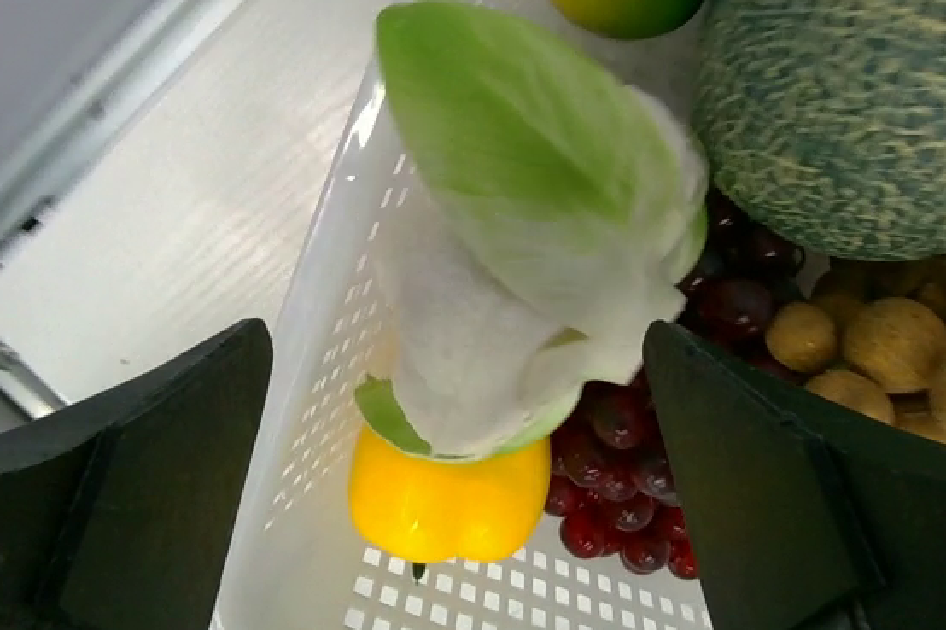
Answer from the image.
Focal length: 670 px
Query: Based on this wrist cam shot, is the white basket at (306, 591) left of where the TCP is now?
Result: Yep
